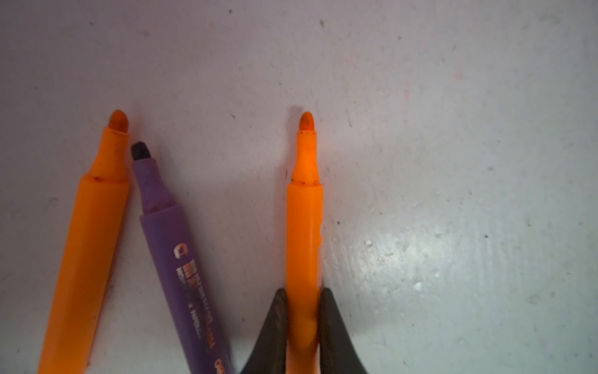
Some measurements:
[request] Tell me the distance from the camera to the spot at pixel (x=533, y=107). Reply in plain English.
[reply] Its depth is about 8.6 cm.
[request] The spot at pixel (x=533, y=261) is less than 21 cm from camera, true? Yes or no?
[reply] Yes
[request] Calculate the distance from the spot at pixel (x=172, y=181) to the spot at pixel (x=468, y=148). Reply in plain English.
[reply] Close to 12.8 cm.
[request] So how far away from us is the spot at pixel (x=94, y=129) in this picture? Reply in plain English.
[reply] It's roughly 8.8 cm from the lens.
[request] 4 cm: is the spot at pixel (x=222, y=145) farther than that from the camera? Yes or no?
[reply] Yes
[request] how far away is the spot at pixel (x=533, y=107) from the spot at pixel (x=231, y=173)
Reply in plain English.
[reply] They're about 12.9 cm apart.
